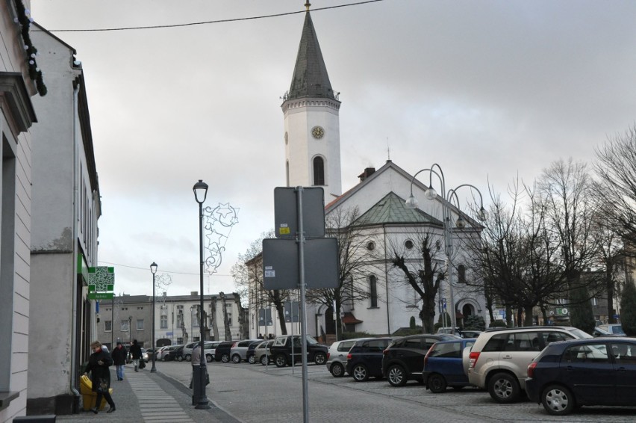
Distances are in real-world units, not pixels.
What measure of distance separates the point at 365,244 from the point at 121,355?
34963 millimetres

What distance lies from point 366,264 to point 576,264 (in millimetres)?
28358

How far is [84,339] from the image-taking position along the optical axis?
2880 cm

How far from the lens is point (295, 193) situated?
357 inches

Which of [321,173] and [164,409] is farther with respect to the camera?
[321,173]

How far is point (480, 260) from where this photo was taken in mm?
38750

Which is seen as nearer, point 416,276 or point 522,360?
point 522,360

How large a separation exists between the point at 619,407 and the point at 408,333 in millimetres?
42481

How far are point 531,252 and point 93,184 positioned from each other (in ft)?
65.0

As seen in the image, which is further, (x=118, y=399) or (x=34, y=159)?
(x=118, y=399)

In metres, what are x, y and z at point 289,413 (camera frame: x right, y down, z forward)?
(-0.62, 4.34, 16.92)

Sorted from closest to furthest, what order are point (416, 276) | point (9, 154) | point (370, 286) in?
1. point (9, 154)
2. point (416, 276)
3. point (370, 286)

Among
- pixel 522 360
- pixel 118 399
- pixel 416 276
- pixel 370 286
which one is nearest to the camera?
pixel 522 360

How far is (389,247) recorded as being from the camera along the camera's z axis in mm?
65000

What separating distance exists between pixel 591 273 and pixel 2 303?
139 feet

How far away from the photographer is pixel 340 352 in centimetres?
3000

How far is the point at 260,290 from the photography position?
60.7 metres

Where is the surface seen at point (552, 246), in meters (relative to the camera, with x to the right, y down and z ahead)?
(11.69, 1.73, 39.19)

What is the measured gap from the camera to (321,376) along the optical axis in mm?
31141

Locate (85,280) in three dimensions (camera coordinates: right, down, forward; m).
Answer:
(-6.87, 2.04, 23.25)

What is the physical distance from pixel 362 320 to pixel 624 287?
21370 millimetres

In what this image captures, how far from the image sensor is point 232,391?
80.9 ft

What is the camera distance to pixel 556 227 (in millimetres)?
40531
